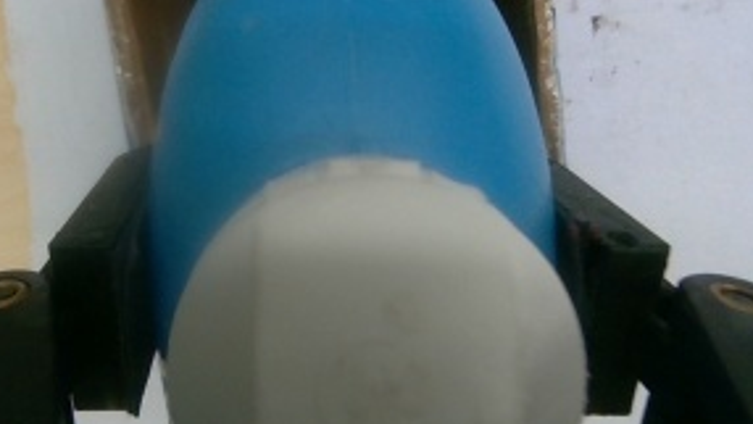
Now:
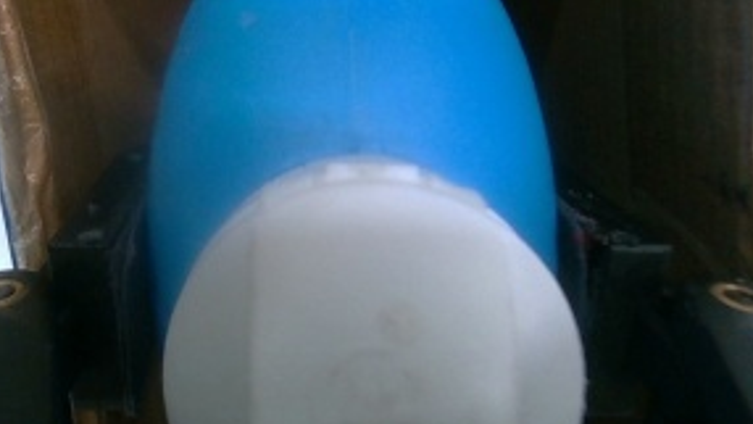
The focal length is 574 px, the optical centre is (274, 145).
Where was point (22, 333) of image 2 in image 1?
on the gripper
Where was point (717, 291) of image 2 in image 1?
on the gripper
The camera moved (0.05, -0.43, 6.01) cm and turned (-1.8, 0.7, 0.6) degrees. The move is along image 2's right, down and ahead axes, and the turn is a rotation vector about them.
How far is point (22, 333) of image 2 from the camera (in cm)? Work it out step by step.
Match in image 1: it moves with the camera, so can't triangulate
Depth ≈ 6.2 cm
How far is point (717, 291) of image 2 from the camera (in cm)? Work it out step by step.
Match in image 1: it moves with the camera, so can't triangulate
Depth ≈ 6.5 cm
